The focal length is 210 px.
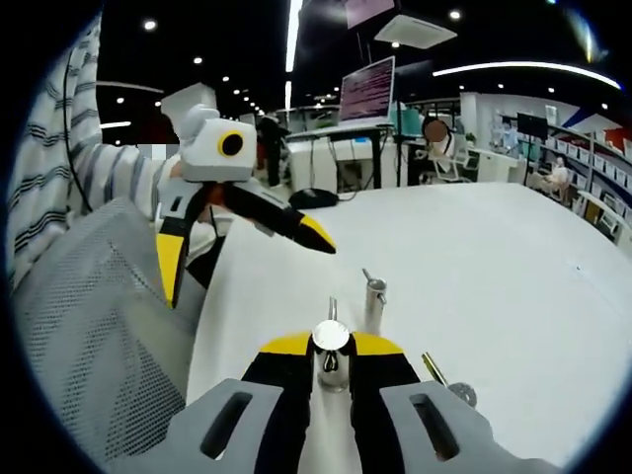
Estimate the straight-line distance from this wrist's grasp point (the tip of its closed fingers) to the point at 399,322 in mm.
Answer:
83

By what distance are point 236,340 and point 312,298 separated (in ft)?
0.29

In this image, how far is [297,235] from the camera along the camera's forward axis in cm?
21.4

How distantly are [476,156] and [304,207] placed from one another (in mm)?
3602

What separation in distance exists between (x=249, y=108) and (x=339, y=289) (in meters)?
5.79

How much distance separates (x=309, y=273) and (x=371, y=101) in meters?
0.63

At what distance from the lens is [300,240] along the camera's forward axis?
0.21m

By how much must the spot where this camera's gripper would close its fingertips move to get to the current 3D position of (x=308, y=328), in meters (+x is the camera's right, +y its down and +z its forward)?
(-0.020, 0.018, 0.056)

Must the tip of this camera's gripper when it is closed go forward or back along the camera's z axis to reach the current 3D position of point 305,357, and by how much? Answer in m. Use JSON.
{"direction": "back", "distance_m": 0.046}

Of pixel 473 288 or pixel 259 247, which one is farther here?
pixel 259 247

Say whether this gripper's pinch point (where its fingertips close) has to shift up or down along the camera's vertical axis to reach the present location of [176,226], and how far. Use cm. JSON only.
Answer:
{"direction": "up", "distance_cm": 7.3}

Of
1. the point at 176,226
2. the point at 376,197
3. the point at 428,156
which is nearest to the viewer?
the point at 176,226

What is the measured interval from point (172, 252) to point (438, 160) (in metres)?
2.45

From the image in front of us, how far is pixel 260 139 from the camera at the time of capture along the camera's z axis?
3.09 m

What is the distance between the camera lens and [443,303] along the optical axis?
18.7 cm

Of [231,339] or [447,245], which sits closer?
[231,339]

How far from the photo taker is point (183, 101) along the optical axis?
284.8 centimetres

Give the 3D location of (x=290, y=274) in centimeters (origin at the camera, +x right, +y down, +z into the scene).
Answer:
(-4.3, 3.9, 25.3)

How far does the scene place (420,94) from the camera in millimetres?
1378

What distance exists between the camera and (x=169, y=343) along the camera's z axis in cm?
15.0

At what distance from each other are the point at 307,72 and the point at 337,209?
5065 mm

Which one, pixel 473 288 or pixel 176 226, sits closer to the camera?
pixel 176 226

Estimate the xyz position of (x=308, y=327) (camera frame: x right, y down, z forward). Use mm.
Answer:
(-16, 79, 182)

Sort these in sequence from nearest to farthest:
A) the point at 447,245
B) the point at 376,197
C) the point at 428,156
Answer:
1. the point at 447,245
2. the point at 376,197
3. the point at 428,156

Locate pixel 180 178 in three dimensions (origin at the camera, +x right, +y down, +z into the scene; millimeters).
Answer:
(-147, -64, 166)

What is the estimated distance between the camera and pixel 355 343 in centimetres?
9.5

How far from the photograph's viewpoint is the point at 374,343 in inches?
3.67
